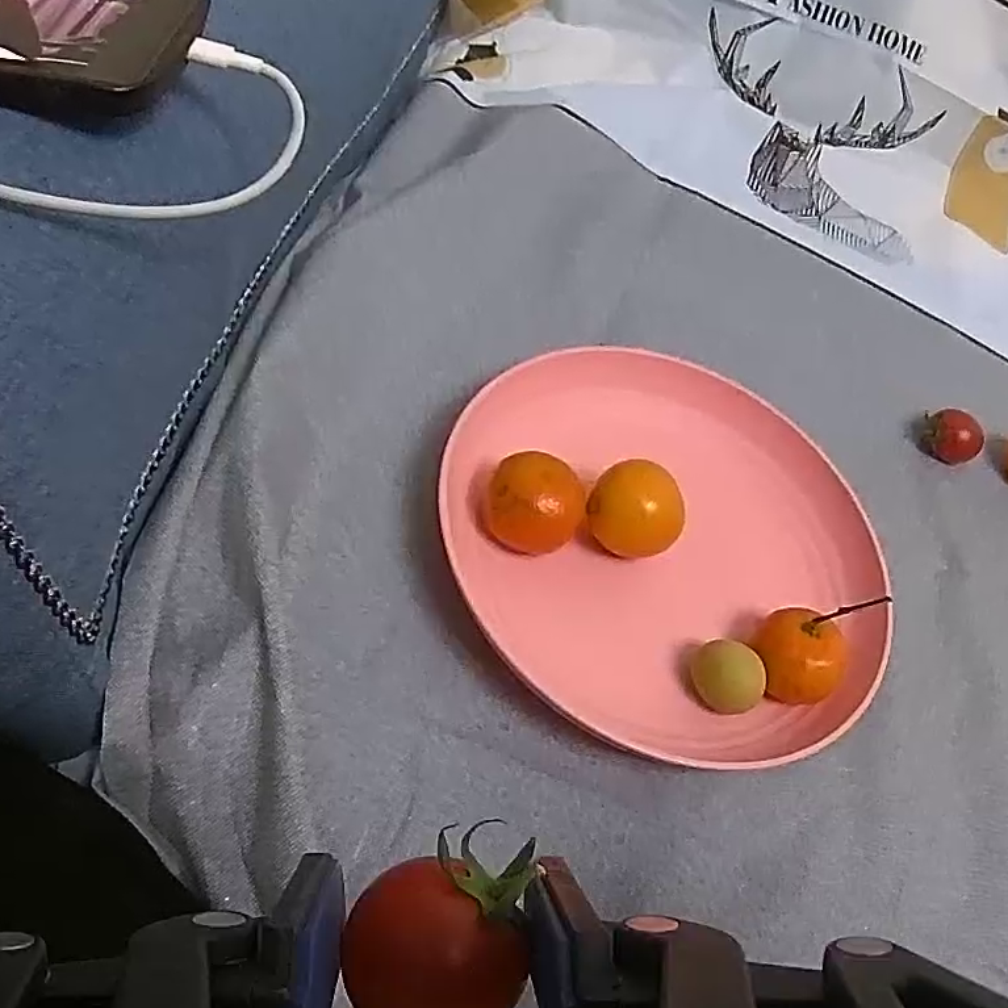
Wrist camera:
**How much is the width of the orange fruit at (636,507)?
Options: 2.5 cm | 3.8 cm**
3.8 cm

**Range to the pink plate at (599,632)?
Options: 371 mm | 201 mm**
371 mm

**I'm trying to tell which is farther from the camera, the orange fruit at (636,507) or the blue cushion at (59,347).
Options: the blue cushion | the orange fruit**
the orange fruit

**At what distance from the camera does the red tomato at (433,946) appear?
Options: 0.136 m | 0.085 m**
0.136 m

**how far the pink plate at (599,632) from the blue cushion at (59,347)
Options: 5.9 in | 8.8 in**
8.8 in

